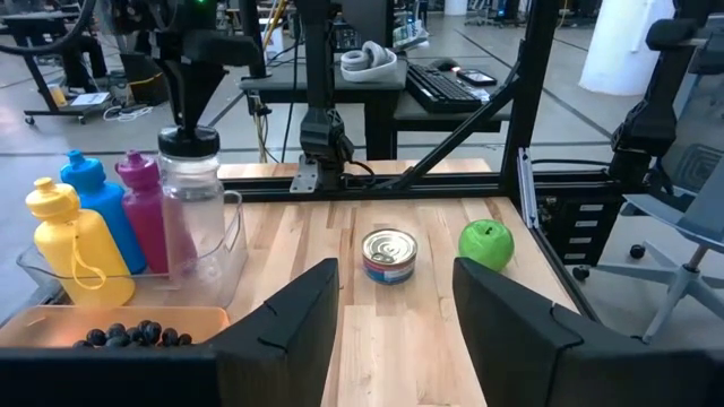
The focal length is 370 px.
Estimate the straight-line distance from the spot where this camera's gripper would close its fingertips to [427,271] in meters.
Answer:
0.473

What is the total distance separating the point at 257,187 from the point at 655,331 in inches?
61.14

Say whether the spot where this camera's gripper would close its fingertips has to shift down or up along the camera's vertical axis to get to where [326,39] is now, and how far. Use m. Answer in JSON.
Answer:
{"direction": "up", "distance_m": 0.301}

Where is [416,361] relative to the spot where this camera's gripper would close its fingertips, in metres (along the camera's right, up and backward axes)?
(0.052, -0.166, -0.328)

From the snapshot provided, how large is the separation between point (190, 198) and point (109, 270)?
0.153 meters

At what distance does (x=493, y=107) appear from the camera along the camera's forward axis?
653 millimetres

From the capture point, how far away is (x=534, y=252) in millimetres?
601

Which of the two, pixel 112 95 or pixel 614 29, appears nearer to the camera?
pixel 614 29

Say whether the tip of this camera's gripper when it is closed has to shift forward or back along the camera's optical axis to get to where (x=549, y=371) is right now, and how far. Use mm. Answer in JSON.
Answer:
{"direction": "back", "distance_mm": 48}

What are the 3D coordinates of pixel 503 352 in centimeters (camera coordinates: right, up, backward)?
(2.9, -3.0, -7.6)

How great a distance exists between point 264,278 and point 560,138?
10.737 feet

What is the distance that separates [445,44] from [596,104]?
220.6cm

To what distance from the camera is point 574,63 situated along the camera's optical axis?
5.091 meters

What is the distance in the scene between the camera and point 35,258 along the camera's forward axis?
0.466 metres

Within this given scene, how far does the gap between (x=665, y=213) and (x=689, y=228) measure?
0.085 metres

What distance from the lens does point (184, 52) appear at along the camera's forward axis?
1.154 ft

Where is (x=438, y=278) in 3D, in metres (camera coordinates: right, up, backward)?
(0.111, -0.109, -0.555)

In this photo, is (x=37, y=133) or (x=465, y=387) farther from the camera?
(x=37, y=133)

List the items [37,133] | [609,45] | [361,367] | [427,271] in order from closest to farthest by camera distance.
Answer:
1. [361,367]
2. [427,271]
3. [37,133]
4. [609,45]

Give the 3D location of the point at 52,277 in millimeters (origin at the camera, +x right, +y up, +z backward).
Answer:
(-417, -94, -483)

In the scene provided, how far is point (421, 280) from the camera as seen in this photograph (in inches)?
21.70

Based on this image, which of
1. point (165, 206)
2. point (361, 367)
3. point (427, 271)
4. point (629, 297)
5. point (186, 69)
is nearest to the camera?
point (186, 69)

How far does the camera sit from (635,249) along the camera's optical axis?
179.1 cm

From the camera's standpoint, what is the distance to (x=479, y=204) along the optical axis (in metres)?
0.730

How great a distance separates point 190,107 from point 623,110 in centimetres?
444.4

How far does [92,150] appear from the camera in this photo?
320.3cm

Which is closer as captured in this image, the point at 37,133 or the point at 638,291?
the point at 638,291
